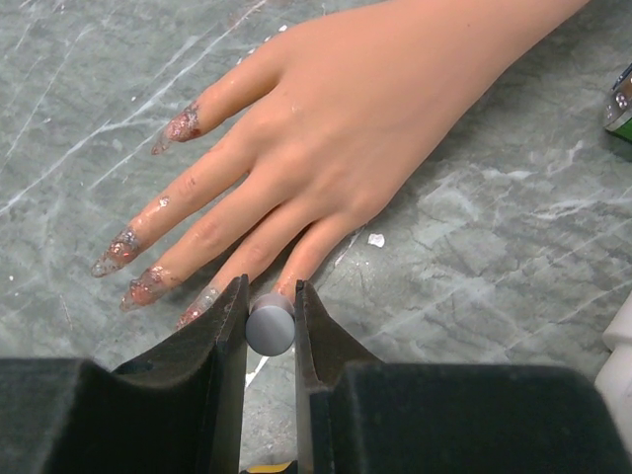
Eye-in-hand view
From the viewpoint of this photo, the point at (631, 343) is 5.6 inches away.
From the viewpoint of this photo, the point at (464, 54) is 6.2 inches away.
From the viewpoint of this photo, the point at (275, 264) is 7.9 inches away.
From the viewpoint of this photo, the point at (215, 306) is 4.5 inches away.
